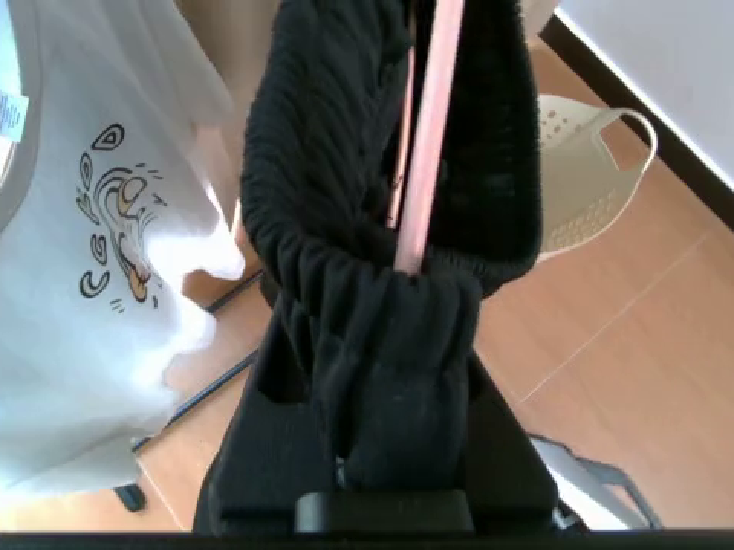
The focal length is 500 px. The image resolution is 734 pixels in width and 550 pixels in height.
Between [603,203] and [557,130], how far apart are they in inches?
8.83

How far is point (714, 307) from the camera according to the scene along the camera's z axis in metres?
1.500

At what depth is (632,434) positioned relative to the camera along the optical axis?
1367 millimetres

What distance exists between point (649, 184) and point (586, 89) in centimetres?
36.4

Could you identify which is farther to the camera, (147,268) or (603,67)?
(603,67)

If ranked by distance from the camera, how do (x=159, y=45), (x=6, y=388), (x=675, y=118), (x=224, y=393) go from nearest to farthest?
(x=6, y=388)
(x=159, y=45)
(x=224, y=393)
(x=675, y=118)

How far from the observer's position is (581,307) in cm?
147.1

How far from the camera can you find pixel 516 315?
1.445 m

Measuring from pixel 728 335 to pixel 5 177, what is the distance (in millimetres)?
1730

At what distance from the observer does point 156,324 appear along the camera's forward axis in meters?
0.567

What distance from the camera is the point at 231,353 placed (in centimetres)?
126.4

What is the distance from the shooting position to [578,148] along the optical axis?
1.270m

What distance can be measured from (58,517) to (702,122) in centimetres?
206.1

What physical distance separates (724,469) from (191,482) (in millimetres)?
1355

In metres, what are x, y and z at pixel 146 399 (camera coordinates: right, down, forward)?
(-0.256, 0.144, 0.545)

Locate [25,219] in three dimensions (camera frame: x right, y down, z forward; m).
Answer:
(-0.228, -0.037, 0.304)

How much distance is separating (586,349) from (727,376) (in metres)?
0.378

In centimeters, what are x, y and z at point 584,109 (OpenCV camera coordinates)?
(51.0, -39.3, 121.8)

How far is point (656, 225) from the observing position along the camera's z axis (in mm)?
1570

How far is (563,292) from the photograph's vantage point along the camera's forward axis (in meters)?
1.479

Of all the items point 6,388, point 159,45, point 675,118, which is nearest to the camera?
point 6,388

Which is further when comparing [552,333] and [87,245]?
[552,333]

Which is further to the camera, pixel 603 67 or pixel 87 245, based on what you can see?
pixel 603 67
